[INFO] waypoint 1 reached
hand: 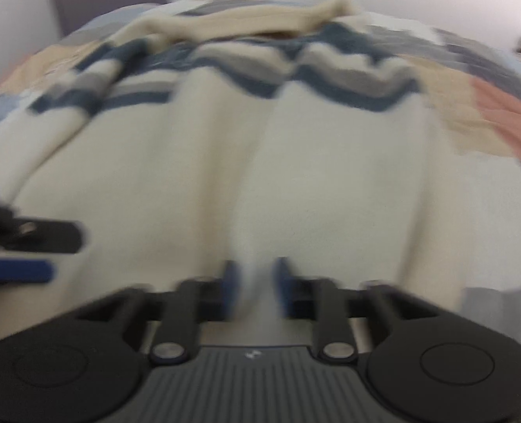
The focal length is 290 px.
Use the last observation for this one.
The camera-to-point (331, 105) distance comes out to 0.251 m.
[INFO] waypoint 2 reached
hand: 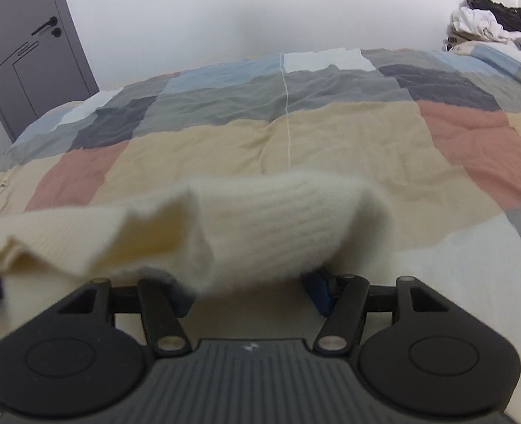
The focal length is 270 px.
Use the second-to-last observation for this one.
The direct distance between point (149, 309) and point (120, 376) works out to 0.035 m.
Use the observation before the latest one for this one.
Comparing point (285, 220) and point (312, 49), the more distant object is point (312, 49).
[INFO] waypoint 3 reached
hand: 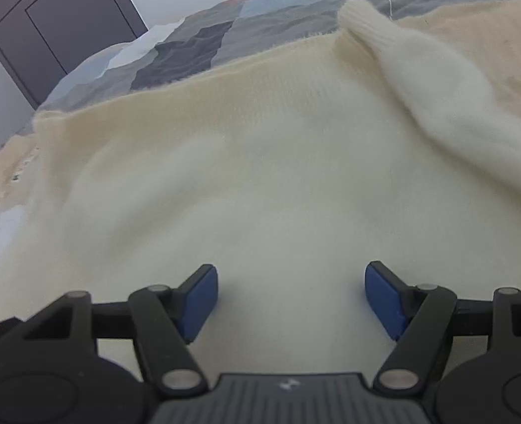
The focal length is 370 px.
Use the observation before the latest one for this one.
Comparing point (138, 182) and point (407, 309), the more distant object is point (138, 182).
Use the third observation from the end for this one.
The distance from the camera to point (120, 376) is 0.046 m.
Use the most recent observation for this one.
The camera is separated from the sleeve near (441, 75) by 0.174 m.
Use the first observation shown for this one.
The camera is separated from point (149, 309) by 0.080 m.
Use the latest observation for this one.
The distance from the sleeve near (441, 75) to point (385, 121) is 0.044 m.
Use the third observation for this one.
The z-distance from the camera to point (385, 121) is 0.205 m.
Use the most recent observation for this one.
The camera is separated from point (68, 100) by 0.717 m.
